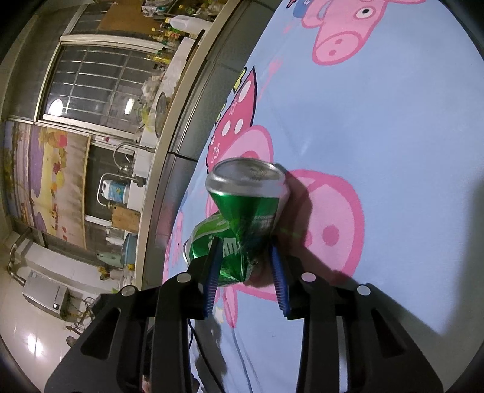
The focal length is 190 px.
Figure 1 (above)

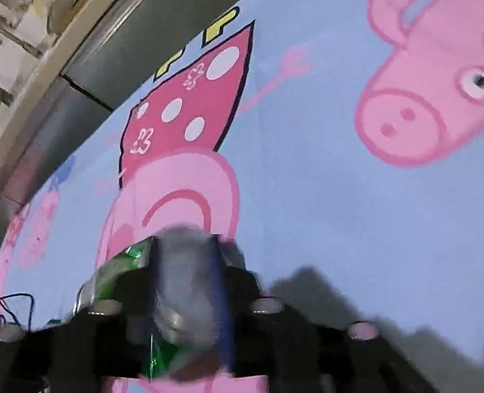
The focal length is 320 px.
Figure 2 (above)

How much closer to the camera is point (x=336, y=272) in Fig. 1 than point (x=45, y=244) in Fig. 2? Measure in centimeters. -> 32.5 cm.
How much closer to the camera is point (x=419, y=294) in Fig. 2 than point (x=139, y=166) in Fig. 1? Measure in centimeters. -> 98.6 cm.
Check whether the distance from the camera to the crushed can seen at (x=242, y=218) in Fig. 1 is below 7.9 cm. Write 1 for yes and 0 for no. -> 0
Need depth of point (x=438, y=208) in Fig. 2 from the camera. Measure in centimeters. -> Approximately 12.2 cm.
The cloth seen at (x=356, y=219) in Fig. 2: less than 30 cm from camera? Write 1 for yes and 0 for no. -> 1
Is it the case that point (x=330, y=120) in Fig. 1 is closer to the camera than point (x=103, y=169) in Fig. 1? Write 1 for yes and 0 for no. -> 1
